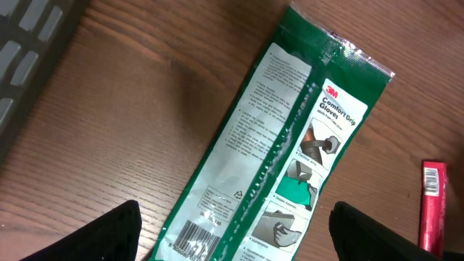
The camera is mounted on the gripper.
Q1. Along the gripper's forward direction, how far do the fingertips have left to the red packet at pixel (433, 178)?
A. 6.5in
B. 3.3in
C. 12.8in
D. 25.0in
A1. A

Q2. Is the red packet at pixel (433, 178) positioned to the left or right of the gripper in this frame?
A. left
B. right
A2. B

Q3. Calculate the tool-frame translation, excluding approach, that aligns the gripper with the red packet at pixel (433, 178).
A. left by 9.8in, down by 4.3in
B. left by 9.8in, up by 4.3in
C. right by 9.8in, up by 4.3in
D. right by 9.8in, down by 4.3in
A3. D

